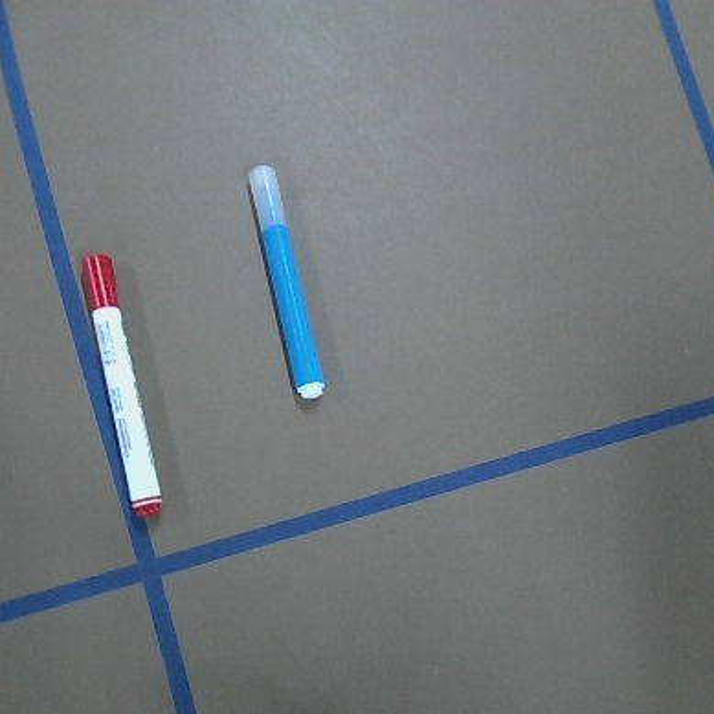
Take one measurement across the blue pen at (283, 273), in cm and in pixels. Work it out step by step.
Real size ≈ 14.6 cm
Opposite edges: (259, 166), (312, 398)
Size in pixels = √((312 − 259)² + (398 − 166)²) = 238 px
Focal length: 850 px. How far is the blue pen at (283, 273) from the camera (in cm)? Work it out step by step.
Distance = focal length × real size ÷ size in pixels = 850 × 14.6 ÷ 238 = 52.1 cm
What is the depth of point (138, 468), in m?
0.478
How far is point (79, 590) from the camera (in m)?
0.483
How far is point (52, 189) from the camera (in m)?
0.513
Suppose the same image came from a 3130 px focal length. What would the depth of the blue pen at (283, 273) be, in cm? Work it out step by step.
Distance = focal length × real size ÷ size in pixels = 3130 × 14.6 ÷ 238 = 192.0 cm
